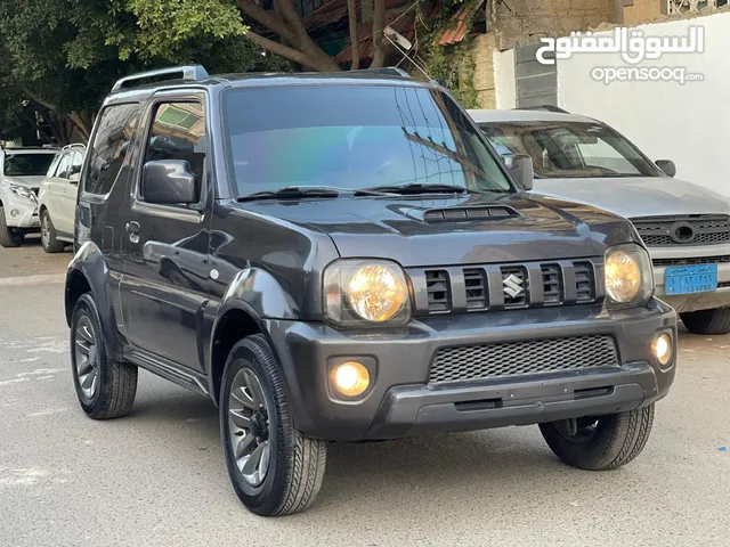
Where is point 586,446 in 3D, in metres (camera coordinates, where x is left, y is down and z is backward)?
(-1.05, 0.82, -5.37)

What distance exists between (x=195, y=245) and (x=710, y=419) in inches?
123

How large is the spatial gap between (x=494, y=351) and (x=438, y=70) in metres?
14.5

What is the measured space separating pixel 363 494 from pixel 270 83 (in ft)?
6.86

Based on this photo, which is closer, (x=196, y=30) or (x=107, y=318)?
(x=107, y=318)

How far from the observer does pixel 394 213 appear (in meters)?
4.84

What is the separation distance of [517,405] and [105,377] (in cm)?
304

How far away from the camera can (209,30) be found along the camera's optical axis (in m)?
15.1

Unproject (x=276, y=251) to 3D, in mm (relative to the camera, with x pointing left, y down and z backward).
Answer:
(365, -92, -4660)

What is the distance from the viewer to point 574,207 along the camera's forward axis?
17.0 feet

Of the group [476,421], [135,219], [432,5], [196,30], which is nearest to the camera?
[476,421]

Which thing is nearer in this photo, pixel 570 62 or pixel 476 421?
pixel 476 421

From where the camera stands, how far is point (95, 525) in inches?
191

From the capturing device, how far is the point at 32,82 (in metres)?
22.7

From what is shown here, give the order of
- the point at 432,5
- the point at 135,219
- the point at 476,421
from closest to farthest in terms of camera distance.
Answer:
the point at 476,421 < the point at 135,219 < the point at 432,5

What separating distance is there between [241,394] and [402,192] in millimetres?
1229

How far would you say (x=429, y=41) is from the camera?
60.6ft

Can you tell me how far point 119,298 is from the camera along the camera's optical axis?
633cm

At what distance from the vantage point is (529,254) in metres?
4.62

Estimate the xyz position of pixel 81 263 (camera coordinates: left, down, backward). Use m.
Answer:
(1.72, -0.06, -6.83)

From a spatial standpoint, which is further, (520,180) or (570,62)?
(570,62)

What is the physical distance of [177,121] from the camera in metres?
5.99

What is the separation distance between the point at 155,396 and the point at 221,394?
269cm
